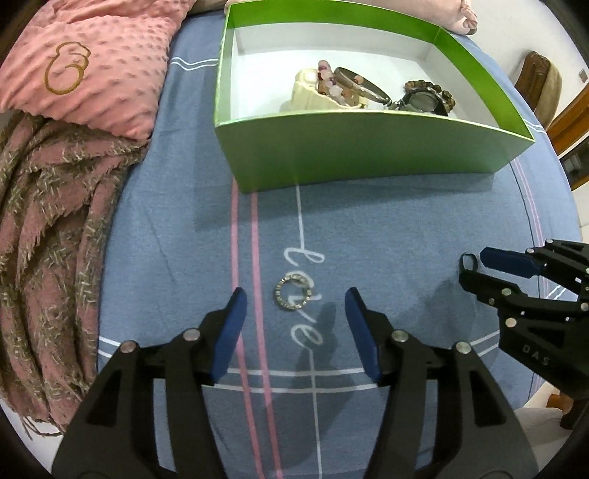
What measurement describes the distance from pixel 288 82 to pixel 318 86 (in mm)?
71

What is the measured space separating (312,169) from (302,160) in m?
0.015

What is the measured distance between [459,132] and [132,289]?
25.2cm

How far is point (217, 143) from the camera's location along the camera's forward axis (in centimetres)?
16.6

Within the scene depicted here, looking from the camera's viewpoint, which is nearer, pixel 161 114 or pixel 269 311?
pixel 269 311

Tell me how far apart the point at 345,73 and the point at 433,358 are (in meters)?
0.220

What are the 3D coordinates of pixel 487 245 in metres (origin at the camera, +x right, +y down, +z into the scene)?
(0.178, 0.010, 0.152)

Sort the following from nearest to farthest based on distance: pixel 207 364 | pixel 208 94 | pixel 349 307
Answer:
pixel 207 364
pixel 349 307
pixel 208 94

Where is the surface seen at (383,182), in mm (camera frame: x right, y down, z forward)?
(68, -40, 162)

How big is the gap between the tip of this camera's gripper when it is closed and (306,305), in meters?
0.014

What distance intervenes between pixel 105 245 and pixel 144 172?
0.070 m

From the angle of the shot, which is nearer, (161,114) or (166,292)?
(166,292)

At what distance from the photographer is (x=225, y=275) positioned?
140 mm

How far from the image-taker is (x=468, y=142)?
0.118 m

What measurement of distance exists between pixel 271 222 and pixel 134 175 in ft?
0.429

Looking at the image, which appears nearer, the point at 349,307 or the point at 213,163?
the point at 349,307

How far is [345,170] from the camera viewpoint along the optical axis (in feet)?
0.480

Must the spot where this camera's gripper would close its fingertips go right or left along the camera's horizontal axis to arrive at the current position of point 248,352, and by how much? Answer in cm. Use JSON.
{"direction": "left", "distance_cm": 2.9}

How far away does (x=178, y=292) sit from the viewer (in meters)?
0.136

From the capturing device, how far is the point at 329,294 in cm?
14.0

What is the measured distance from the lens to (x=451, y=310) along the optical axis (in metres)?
0.138

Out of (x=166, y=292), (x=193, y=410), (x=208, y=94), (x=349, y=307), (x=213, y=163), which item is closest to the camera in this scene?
(x=193, y=410)

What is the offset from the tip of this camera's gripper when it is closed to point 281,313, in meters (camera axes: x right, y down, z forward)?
(-0.008, 0.014, 0.005)

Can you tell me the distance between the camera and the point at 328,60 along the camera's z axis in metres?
0.201

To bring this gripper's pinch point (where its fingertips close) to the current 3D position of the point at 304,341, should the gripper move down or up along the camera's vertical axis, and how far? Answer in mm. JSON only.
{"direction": "down", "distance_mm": 33}

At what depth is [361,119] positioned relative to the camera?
9.6 centimetres

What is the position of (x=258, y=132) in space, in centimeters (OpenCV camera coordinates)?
(-1.7, -4.7, 9.6)
